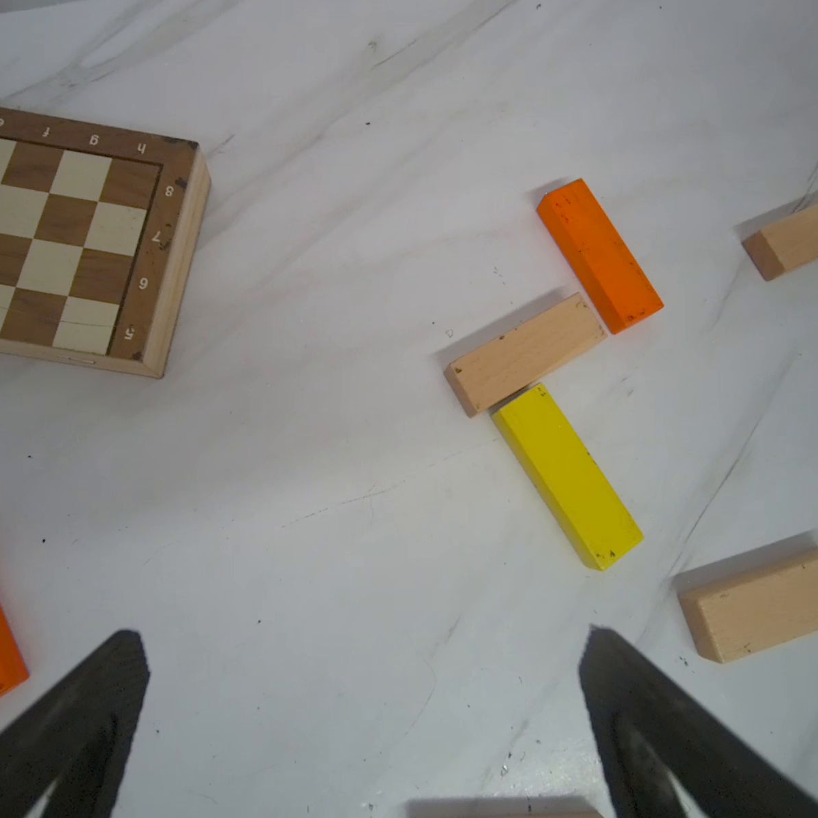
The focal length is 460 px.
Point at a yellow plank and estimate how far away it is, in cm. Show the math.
Location: (601, 529)
Opposite edges: (542, 495), (594, 461)
Span in pixels = sqrt((594 - 542)^2 + (495 - 461)^2) = 62 px
Real span ≈ 3.2 cm
Distance from the camera = focal length * real span / span in pixels = 460 * 3.2 / 62 = 23.7 cm
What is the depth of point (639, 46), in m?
0.329
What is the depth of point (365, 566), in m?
0.232
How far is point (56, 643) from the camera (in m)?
0.215
